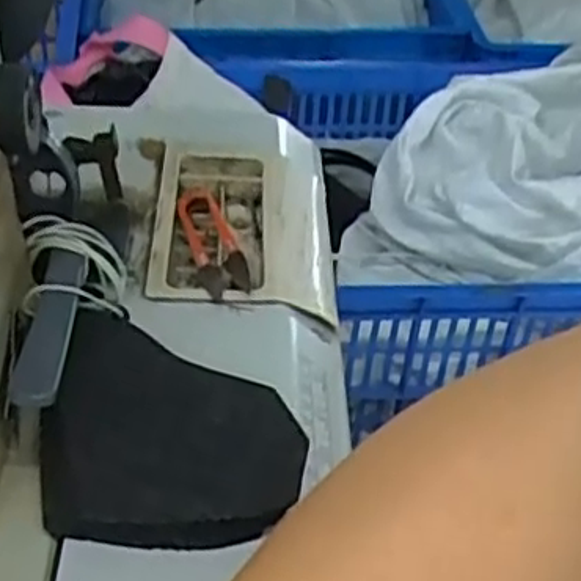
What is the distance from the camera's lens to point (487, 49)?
1.257 meters

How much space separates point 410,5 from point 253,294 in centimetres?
98.0

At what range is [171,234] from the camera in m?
0.528

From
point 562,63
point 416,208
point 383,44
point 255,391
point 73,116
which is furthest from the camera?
point 383,44

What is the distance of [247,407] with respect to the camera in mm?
396

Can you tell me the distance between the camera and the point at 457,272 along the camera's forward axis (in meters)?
0.823

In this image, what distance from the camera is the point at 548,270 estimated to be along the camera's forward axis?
782mm

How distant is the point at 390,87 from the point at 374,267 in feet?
0.795

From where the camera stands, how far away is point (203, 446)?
377 mm

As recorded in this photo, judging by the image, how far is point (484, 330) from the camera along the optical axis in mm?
788

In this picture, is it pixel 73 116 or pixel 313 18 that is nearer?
pixel 73 116

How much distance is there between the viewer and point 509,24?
152.6cm

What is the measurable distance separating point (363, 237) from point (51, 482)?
1.671 feet

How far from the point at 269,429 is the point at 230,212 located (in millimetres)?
204

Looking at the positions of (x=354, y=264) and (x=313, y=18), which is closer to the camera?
(x=354, y=264)

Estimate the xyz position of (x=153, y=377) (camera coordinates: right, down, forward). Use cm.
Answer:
(-6.1, 3.8, 41.1)

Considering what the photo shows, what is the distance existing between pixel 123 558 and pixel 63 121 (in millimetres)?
338

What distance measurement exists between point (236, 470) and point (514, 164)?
509 mm

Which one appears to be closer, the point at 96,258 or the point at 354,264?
the point at 96,258

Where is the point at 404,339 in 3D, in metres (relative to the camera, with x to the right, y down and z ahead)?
(0.095, 0.042, 0.796)

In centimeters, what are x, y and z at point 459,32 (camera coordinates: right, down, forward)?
(22.6, -34.7, 129.8)

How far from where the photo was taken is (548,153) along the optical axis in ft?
2.861

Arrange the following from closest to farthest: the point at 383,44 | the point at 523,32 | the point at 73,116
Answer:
the point at 73,116 < the point at 383,44 < the point at 523,32
